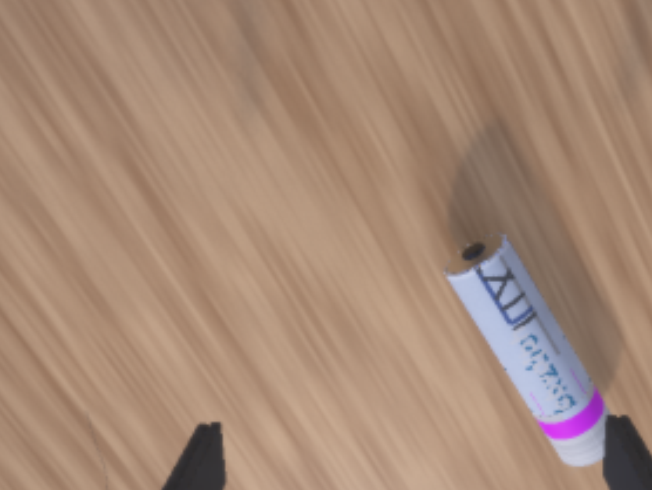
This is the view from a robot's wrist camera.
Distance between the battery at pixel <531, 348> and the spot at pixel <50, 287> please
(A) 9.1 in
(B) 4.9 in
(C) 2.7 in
B
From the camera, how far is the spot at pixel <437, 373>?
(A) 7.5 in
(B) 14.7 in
A
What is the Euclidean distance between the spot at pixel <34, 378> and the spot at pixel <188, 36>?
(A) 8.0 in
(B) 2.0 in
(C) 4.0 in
C
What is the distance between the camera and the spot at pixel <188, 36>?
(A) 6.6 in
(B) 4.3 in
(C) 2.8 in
A
